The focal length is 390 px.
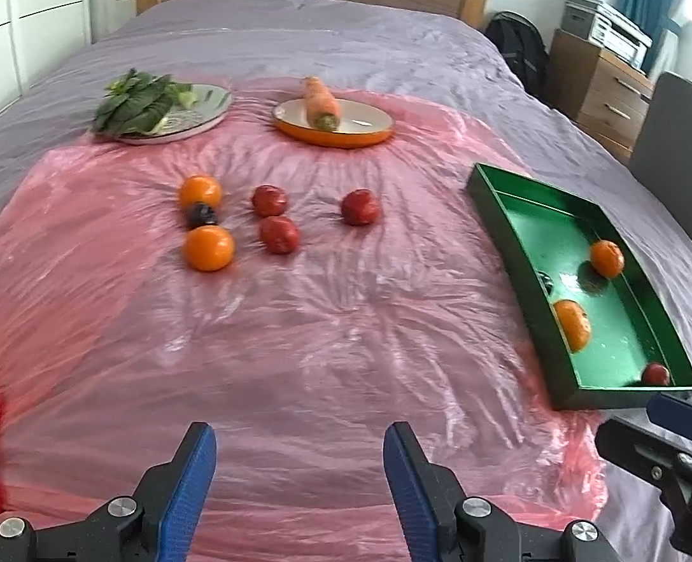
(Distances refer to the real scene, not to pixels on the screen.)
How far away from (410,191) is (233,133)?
23.5 centimetres

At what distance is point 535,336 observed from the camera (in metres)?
0.293

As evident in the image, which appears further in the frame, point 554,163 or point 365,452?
point 554,163

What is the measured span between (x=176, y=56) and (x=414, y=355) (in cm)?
85.1

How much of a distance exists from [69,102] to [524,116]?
3.204 feet

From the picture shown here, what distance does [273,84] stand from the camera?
1.910ft

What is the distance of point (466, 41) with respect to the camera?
1267mm

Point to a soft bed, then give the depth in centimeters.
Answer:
(295, 41), 91.5 centimeters

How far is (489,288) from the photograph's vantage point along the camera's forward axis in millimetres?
321

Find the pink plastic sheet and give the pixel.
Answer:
(295, 347)

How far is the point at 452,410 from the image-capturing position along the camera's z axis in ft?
0.765

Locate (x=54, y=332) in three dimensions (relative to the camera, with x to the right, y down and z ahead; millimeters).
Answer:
(-203, 31, 217)

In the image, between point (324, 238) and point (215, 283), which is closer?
point (215, 283)

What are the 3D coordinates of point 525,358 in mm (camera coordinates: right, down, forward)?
(140, 55, 276)

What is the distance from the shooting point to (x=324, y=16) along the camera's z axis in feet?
3.692

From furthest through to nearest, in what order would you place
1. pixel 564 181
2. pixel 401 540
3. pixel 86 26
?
pixel 86 26 → pixel 564 181 → pixel 401 540

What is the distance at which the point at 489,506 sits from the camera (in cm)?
7.3

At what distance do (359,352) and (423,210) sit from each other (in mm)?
187

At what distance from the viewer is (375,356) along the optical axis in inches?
9.94
